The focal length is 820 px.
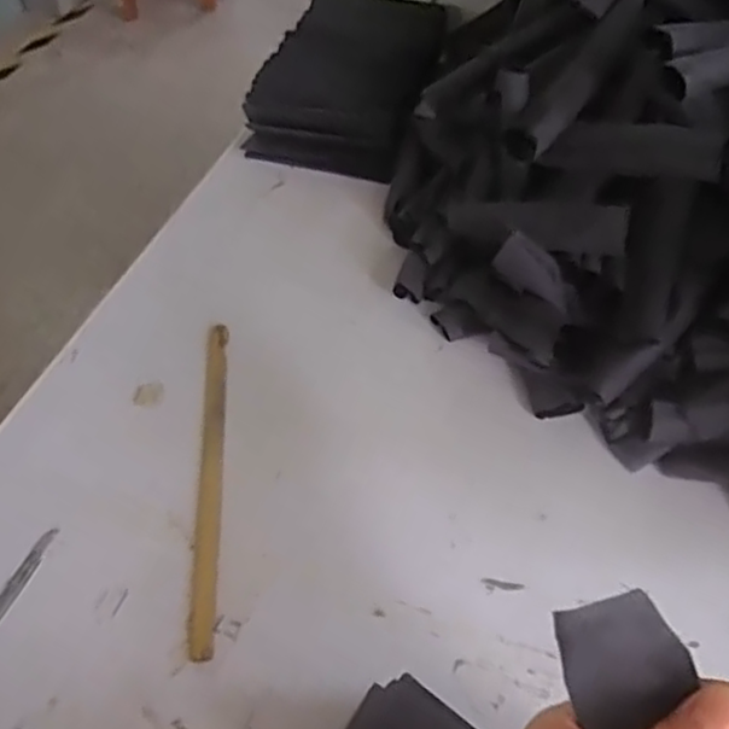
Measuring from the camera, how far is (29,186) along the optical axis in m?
2.070

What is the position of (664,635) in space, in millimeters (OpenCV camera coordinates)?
(108, 98, 301)

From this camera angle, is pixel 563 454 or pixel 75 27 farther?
pixel 75 27

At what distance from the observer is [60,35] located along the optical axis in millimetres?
2479

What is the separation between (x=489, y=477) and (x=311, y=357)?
0.165 m

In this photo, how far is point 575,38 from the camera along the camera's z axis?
61.9 centimetres

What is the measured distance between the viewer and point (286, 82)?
2.745 ft

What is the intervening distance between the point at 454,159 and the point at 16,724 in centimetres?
52.5

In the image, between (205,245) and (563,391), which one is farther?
(205,245)

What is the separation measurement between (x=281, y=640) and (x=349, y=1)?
2.320 feet

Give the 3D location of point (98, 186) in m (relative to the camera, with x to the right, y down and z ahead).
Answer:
(-0.696, -0.466, 2.143)

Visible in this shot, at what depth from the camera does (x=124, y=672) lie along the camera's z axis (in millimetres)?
486

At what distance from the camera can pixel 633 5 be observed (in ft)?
1.952

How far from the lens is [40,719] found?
46.9 centimetres

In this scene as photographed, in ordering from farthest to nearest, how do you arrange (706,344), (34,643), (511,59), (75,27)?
(75,27), (511,59), (706,344), (34,643)

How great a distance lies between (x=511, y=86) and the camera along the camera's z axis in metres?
0.597

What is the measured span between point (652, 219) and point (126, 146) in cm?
188.6

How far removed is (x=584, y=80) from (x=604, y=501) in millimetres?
296

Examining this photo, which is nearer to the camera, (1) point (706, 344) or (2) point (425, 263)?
(1) point (706, 344)

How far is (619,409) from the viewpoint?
56.9cm

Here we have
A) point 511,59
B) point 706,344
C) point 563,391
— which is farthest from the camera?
point 511,59

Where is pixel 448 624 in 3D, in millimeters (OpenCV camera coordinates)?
(51, 159, 506)

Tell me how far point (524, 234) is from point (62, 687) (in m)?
0.415
